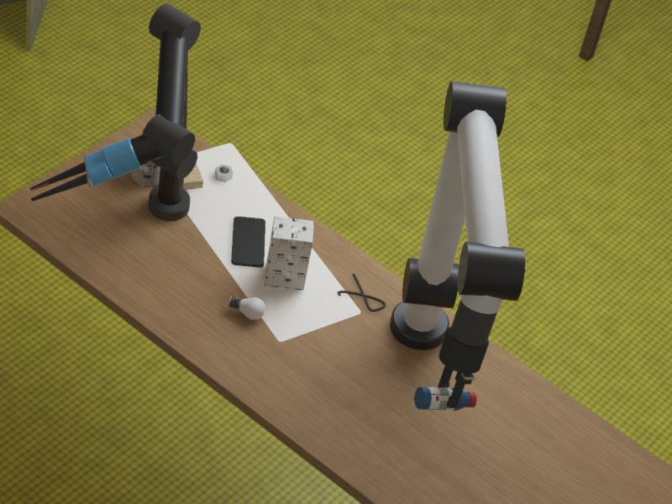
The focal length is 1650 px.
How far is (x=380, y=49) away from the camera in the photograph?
5568mm

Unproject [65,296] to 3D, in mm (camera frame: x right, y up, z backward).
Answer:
(-751, -123, -4593)

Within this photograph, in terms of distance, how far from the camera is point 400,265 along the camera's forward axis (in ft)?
15.971

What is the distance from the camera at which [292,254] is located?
3663 millimetres

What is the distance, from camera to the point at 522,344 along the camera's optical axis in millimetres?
4715

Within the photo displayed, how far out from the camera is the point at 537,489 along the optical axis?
3.444 m

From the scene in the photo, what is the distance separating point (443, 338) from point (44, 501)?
1.141 metres

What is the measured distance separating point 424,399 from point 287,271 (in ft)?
2.140

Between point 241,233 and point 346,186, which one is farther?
point 346,186

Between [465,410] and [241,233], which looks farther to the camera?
[241,233]

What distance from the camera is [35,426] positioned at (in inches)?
167.95

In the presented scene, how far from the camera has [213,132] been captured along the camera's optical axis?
5157mm

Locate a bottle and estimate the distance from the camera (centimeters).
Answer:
(441,399), 317.7 centimeters

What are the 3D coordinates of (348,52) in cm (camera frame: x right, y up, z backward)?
(4.1, 66.8, -553.3)

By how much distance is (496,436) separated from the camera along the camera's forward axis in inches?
138.89

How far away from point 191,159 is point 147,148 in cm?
45.5

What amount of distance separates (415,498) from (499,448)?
0.239 meters
